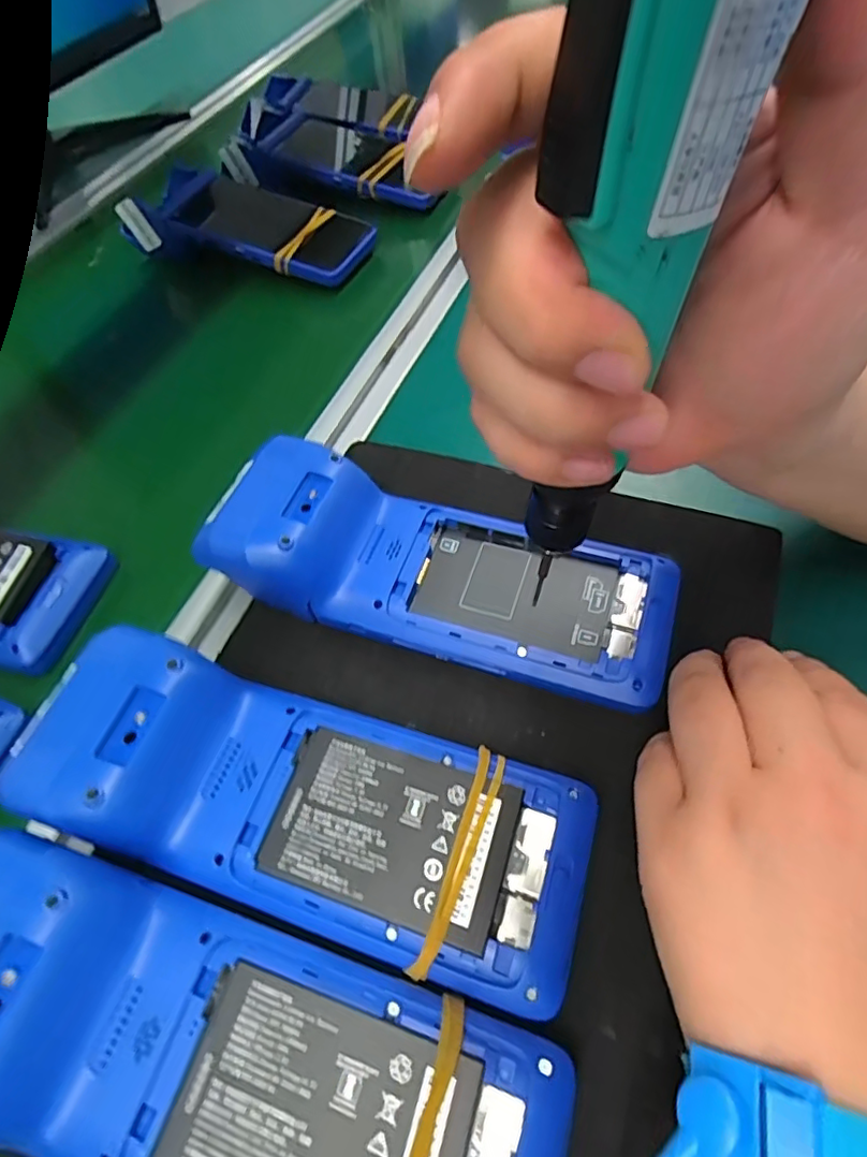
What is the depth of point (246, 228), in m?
0.512
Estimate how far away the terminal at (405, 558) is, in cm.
29.3
